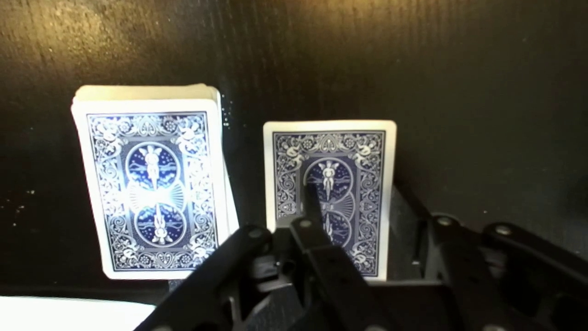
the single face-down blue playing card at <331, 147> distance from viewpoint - 16.6 cm
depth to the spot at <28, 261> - 18.3 cm
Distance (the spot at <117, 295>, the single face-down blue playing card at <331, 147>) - 14.5 cm
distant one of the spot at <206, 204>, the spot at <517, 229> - the spot at <206, 204>
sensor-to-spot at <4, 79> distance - 15.7 cm
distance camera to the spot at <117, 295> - 18.9 cm
